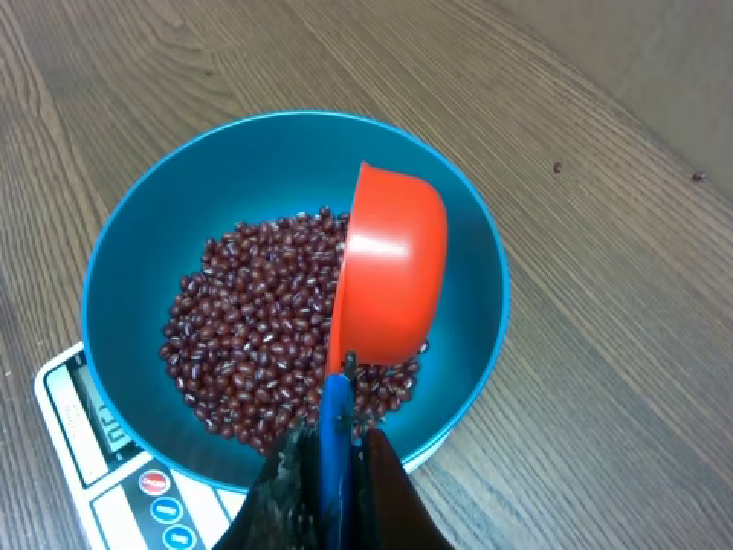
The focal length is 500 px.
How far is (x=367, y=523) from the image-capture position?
0.067m

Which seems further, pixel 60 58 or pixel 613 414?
pixel 60 58

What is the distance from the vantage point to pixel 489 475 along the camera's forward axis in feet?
0.849

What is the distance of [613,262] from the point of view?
1.055 ft

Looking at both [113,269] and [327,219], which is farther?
[327,219]

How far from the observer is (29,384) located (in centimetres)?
27.2

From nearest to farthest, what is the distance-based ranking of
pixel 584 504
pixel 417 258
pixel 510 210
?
pixel 417 258 → pixel 584 504 → pixel 510 210

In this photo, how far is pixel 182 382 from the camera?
8.37 inches

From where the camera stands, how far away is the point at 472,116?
14.87 inches

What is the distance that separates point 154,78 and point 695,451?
0.441 metres

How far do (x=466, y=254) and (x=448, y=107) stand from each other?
0.653 feet

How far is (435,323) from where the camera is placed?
24.9 centimetres

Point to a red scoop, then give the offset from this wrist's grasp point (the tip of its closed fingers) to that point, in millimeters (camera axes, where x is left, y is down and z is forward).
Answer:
(387,266), offset (-9, -37, 32)

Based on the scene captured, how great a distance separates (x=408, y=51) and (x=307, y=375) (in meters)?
0.302

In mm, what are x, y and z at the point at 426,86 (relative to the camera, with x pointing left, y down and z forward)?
(-47, -149, 392)

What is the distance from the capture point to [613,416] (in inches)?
10.83

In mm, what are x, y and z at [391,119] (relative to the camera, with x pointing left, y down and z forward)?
(-19, -117, 374)

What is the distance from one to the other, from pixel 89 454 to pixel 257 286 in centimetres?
11.9
